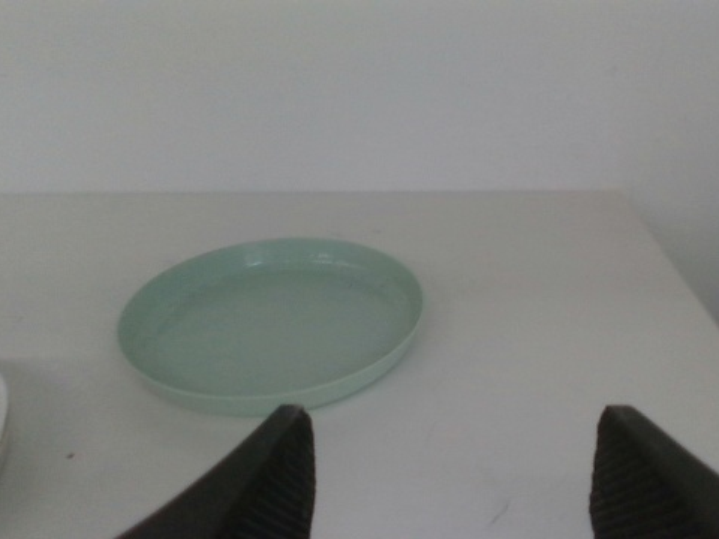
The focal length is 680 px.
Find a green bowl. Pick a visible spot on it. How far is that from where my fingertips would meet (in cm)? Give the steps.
Where the fingertips would meet: pixel (460, 448), depth ~ 11.9 cm
Green bowl: pixel (270, 324), depth ~ 44.7 cm
Ahead = object depth - fingertip depth = 44.7 - 11.9 = 32.8 cm
Right of the fingertips ~ -10.7 cm
Down from the fingertips ~ 0.5 cm
Straight-line distance = sqrt(ahead**2 + right**2 + down**2) = sqrt(32.8**2 + (-10.7)**2 + 0.5**2) = 34.5 cm
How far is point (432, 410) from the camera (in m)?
0.373
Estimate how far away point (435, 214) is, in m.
0.601
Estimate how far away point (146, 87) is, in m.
0.599
